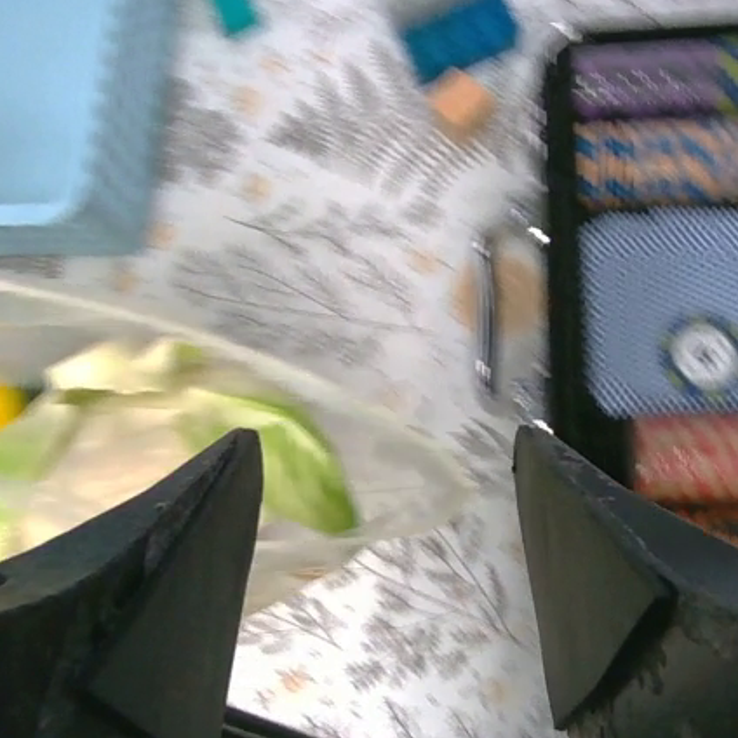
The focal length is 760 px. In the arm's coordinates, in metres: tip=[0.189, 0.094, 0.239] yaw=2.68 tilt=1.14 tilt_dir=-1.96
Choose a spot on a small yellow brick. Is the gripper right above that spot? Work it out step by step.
Small yellow brick: at (462, 101)
Going straight down, the gripper lands at: (466, 505)
Gap right in the image ≈ 0.005 m
Gap up in the image ≈ 0.209 m
Image right, in the arm's axes = (cos(yaw), sin(yaw)) = (cos(2.68), sin(2.68)) = (-0.895, 0.445)
Image up, in the arm's axes = (-sin(yaw), cos(yaw)) = (-0.445, -0.895)
Move = gap right · image right + gap up · image up = 0.005 · (-0.895, 0.445) + 0.209 · (-0.445, -0.895) = (-0.097, -0.185) m
Target = tip + move = (0.189, 0.094) + (-0.097, -0.185) = (0.092, -0.091) m
Distance to move = √((-0.097)² + (-0.185)²) = 0.209 m
Lined up (within 0.02 m)? 0.209 ≥ 0.02, so no
